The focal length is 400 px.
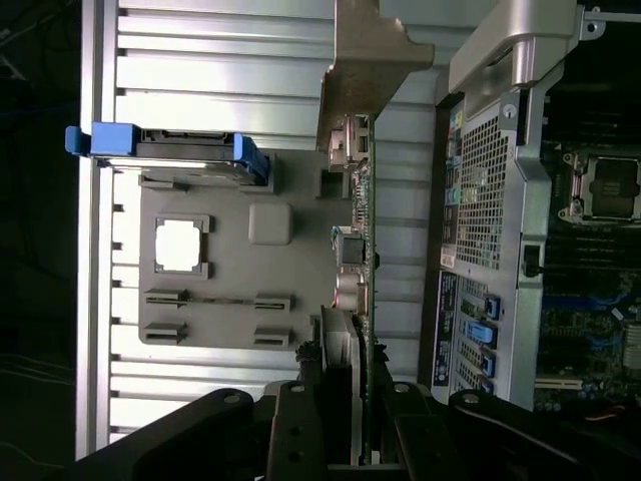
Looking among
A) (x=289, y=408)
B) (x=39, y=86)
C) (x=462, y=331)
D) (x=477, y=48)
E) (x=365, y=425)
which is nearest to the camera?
(x=289, y=408)

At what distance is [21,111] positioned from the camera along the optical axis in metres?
1.255

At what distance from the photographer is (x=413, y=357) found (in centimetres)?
41.8

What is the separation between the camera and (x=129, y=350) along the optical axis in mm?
422

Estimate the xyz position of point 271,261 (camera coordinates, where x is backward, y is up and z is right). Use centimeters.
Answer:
(-40.8, -1.6, -4.9)

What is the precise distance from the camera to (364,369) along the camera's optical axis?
12.6 cm

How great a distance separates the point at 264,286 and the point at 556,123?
331mm

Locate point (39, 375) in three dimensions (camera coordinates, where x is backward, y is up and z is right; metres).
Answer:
(-1.304, -0.434, -0.936)

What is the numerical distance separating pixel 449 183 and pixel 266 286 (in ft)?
0.685

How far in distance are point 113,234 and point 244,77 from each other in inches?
8.44

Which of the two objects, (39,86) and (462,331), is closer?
(462,331)

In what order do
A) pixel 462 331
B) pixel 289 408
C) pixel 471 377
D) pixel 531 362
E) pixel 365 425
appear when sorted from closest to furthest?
pixel 289 408 < pixel 365 425 < pixel 531 362 < pixel 471 377 < pixel 462 331

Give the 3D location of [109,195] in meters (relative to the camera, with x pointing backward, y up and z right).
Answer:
(-0.409, 0.052, -0.219)

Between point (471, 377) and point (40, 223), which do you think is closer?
point (471, 377)

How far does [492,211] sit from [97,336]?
1.333 feet

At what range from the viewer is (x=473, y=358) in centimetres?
35.1

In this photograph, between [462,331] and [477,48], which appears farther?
[462,331]

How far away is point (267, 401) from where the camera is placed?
0.110m

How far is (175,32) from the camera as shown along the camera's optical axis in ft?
1.318

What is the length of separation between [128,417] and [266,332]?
0.613ft

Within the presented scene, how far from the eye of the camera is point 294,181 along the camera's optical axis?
1.322 ft

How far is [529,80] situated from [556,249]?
0.212 metres

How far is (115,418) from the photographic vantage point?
427 mm
